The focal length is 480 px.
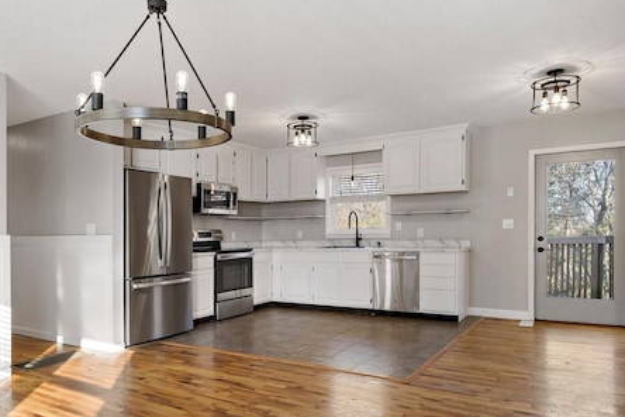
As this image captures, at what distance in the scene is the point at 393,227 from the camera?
6.85 m

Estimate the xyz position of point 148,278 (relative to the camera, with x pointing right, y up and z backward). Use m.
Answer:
(-1.64, -0.70, -4.70)

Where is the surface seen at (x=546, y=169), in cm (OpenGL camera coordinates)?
(275, 44, -598)

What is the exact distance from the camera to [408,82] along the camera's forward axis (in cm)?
435

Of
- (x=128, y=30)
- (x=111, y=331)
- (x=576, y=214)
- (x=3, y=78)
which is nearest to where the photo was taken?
(x=128, y=30)

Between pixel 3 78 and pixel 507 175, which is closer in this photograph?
pixel 3 78

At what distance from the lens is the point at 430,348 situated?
14.6 feet

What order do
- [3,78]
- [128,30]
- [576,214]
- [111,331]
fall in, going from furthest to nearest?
[576,214], [111,331], [3,78], [128,30]

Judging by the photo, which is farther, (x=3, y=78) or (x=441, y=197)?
(x=441, y=197)

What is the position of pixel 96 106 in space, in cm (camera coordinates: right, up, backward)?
(-95, 44, -208)

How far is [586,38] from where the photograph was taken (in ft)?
11.4

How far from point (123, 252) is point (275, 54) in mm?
2367

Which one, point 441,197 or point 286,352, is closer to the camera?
point 286,352

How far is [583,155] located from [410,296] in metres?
2.53

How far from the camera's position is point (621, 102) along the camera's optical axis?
17.1 ft

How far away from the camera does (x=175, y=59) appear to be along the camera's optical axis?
3.61 meters

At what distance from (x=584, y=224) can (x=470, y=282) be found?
1.43m

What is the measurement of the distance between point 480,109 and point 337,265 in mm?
2636

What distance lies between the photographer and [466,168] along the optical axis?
6061 millimetres

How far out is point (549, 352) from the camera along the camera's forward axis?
14.4ft

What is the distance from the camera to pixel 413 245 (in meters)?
6.56

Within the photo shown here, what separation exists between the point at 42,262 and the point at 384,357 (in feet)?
11.8

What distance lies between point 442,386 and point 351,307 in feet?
10.4
